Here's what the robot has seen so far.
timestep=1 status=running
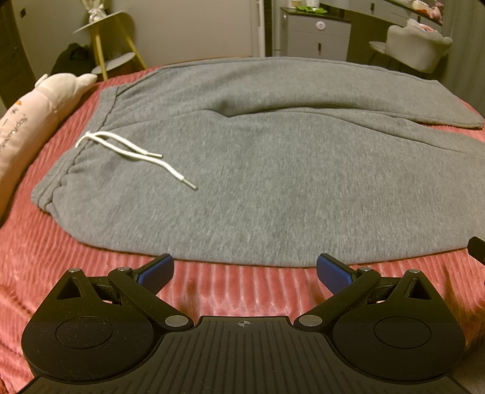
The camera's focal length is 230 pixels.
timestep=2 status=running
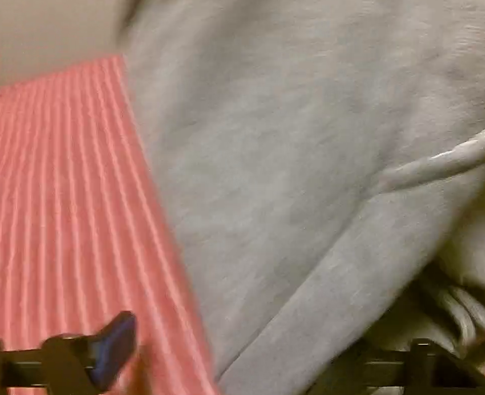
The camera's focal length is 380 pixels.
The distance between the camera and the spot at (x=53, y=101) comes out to 37.4 cm.
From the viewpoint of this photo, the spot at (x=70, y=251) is 20.4 cm away.
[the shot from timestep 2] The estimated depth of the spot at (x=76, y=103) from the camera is 35.9 cm.
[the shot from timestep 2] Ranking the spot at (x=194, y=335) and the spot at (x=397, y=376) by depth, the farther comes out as the spot at (x=194, y=335).
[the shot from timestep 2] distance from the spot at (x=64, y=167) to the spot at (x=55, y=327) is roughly 14.5 cm
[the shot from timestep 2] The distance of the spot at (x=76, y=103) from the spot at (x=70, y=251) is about 21.4 cm.
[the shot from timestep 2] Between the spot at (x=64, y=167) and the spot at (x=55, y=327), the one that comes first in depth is the spot at (x=55, y=327).
